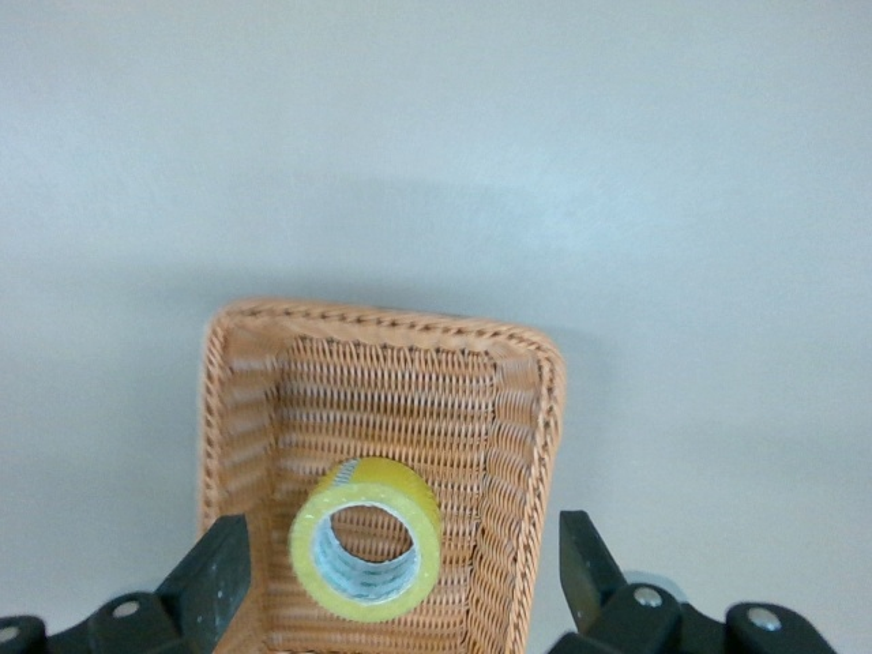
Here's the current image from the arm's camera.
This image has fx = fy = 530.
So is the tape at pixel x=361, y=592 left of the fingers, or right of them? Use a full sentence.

Aligning the TCP with the tape at pixel x=361, y=592 requires a shift to the left.

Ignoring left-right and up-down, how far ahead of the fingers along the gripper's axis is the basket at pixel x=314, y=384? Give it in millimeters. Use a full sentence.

To be level with the basket at pixel x=314, y=384, the gripper must still advance 251 millimeters.

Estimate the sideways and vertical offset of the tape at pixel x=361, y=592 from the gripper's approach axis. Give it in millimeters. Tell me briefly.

You'd move 47 millimeters left and 169 millimeters down.

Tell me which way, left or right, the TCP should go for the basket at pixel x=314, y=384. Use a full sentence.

From the hand's current position, the basket at pixel x=314, y=384 is to the left.

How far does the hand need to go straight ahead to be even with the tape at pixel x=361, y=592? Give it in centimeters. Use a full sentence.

Ignoring sideways offset, the tape at pixel x=361, y=592 is ahead of the fingertips along the gripper's axis by 22.1 centimeters.

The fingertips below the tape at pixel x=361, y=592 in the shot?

No.

